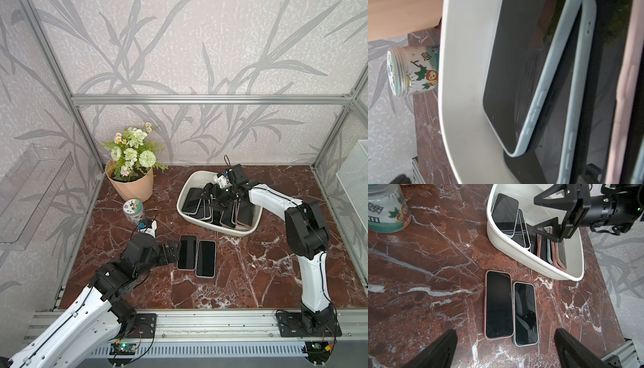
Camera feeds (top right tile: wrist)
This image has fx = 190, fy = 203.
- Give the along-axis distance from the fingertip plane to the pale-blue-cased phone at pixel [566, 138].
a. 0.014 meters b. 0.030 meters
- b
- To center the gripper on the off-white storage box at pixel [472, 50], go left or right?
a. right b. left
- b
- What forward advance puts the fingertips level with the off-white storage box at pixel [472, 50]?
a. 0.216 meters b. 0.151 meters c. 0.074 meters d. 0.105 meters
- d
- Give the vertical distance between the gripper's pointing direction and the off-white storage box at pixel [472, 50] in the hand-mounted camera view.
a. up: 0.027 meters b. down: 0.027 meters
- a
